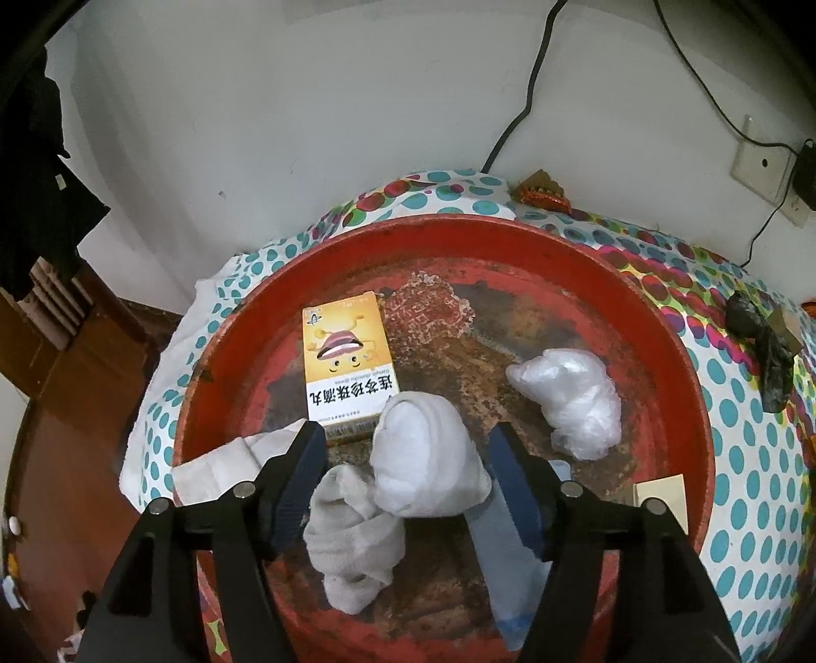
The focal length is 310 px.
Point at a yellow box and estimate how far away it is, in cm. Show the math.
Pixel: (347, 355)
Edges: (305, 378), (390, 357)
Size in pixels = sqrt((390 - 305)^2 + (378 - 357)^2) = 88 px
Real size ≈ 5.0 cm
Distance = focal length * real size / size in pixels = 310 * 5.0 / 88 = 17.6 cm
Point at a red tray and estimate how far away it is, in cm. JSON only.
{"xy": [474, 293], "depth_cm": 23.4}
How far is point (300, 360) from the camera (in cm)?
21.5
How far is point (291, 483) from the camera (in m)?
0.081
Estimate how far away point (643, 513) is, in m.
0.057
